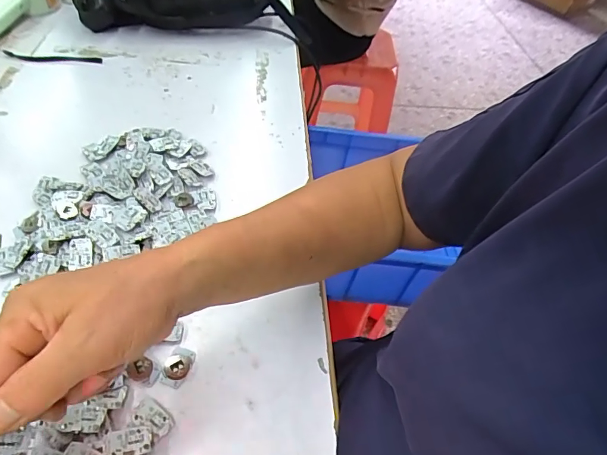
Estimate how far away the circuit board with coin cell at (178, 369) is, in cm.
32.4
